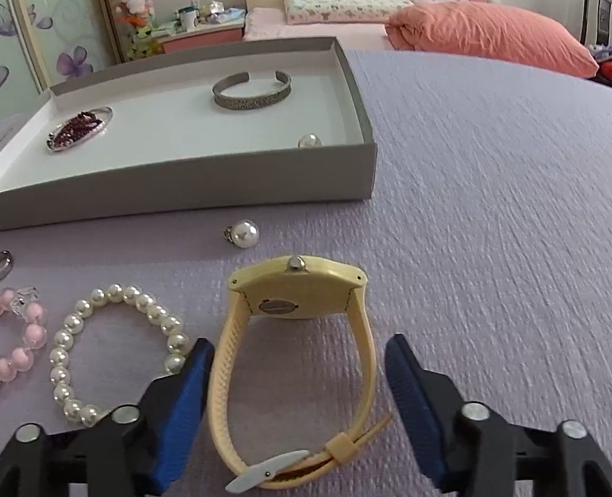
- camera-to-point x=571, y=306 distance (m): 0.134
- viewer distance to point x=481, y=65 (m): 0.339
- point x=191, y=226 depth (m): 0.178
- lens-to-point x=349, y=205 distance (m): 0.183
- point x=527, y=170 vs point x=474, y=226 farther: point x=527, y=170
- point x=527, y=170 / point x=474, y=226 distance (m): 0.081
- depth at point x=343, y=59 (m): 0.254
